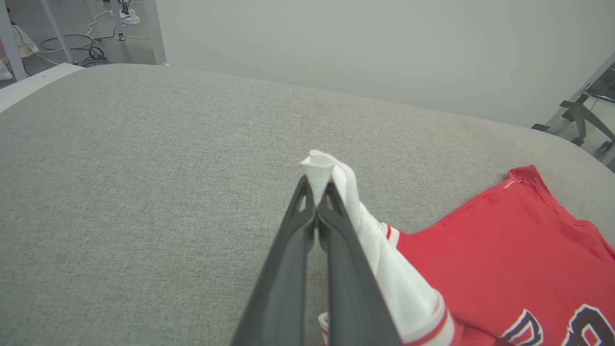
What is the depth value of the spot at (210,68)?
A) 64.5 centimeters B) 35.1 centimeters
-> A)
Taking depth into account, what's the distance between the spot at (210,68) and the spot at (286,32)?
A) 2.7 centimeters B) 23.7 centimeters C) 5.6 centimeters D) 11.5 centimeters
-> B)
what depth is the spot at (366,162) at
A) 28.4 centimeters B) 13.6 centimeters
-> A)
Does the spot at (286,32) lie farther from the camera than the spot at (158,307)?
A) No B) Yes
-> B)
